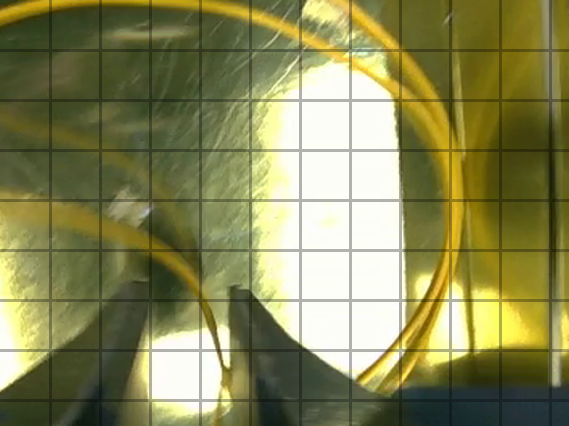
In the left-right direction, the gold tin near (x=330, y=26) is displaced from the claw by four centimetres to the right.
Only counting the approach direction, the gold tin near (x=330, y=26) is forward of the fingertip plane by six centimetres.
